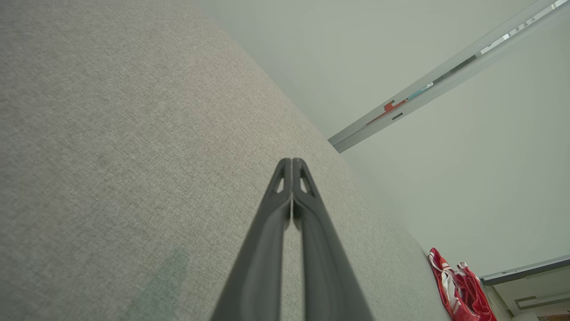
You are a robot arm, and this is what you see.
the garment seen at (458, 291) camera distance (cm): 50.3
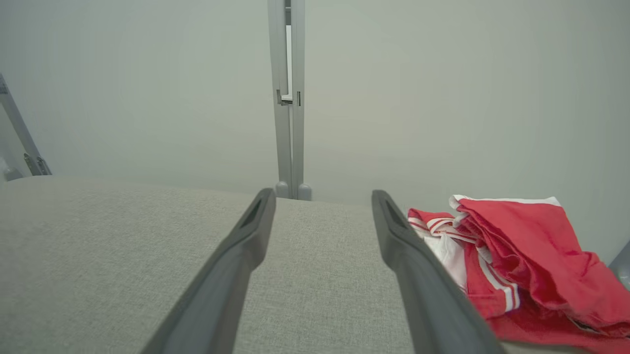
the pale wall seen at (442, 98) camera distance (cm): 56.1
